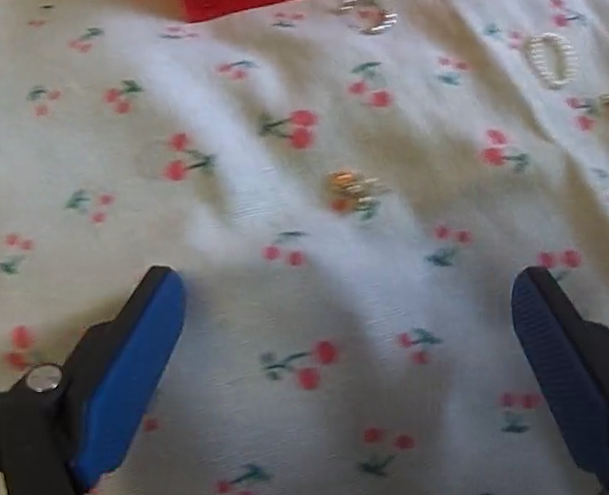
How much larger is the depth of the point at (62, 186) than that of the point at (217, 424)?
23 millimetres
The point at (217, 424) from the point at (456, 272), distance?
75 millimetres
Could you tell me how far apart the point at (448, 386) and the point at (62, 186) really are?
125 millimetres
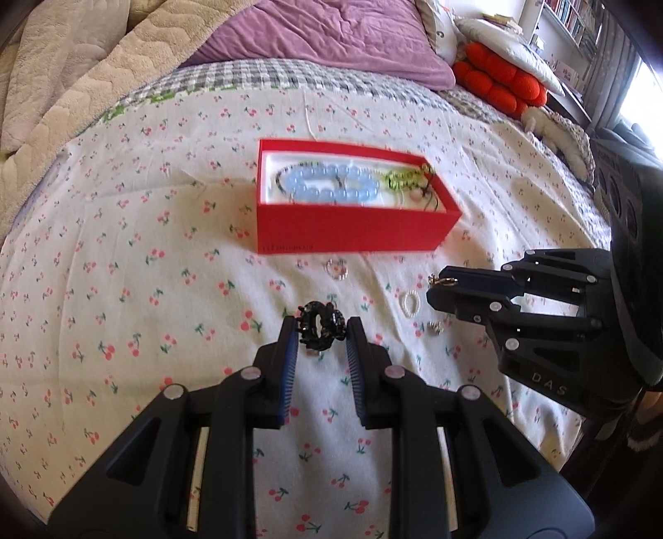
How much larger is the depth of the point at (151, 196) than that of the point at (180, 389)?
150 millimetres
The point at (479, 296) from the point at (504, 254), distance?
197 millimetres
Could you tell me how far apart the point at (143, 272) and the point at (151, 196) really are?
91 millimetres
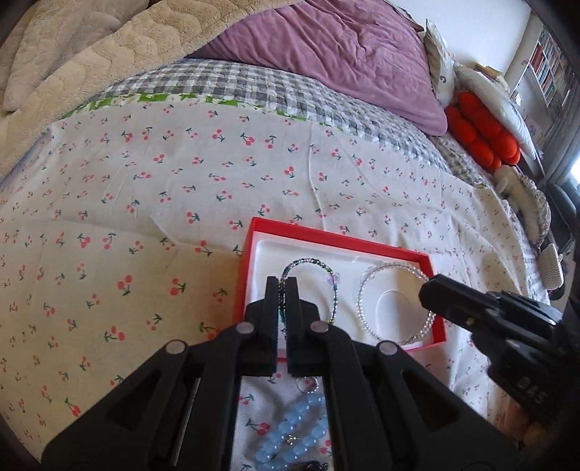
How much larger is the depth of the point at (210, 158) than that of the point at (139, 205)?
70 millimetres
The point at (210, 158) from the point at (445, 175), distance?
430 millimetres
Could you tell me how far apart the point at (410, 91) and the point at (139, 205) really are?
692 millimetres
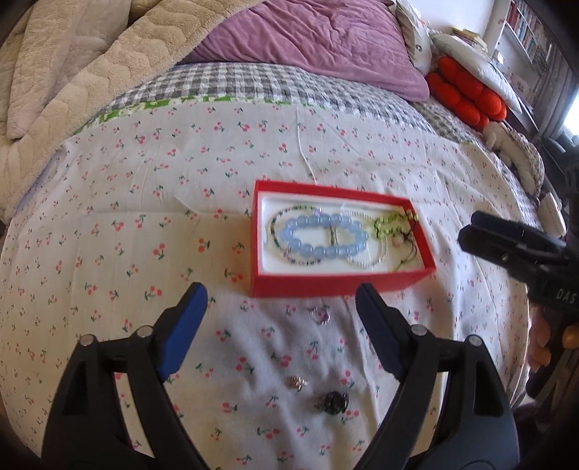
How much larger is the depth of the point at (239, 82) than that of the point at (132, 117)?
66 millimetres
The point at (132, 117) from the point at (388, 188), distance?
400 millimetres
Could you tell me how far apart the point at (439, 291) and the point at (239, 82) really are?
434 millimetres
